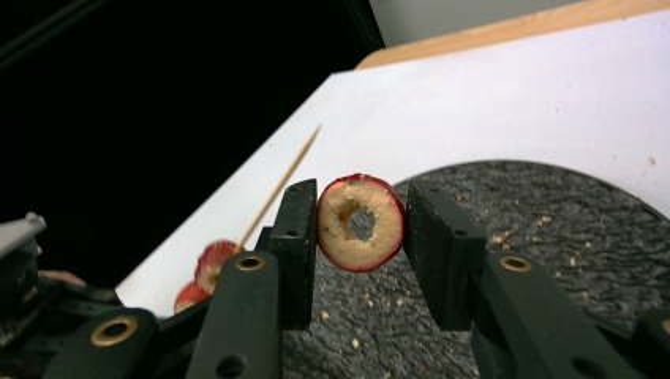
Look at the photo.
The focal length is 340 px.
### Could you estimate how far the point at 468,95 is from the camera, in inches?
Around 13.0 in.

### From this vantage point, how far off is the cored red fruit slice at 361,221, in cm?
Around 25.2 cm.

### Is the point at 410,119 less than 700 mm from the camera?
Yes.

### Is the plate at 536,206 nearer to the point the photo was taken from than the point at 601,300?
No.

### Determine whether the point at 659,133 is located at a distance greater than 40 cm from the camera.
No.

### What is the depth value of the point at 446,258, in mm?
Around 76 mm.

